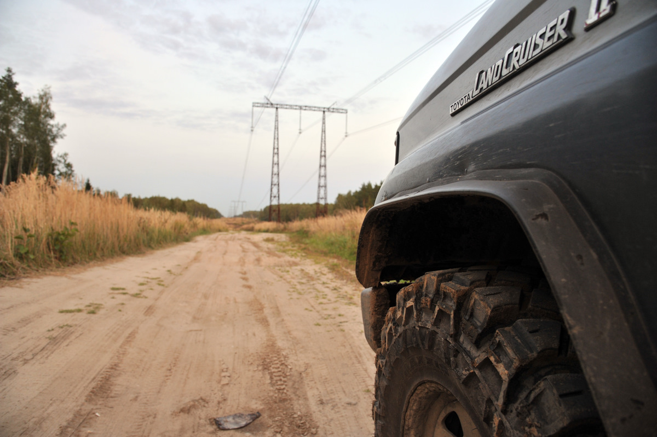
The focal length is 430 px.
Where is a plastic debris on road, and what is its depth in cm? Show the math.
Position in the image: (236, 420)
Edges: (214, 423), (259, 416)
Size in the image = √((259 - 214)² + (423 - 416)²) = 46 px
True size ≈ 22.0 cm
Depth = focal length × true size / size in the image = 430 × 22.0 / 46 = 205.7 cm
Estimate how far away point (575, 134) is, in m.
1.47
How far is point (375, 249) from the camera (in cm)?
186.8
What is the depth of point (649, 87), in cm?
142.7
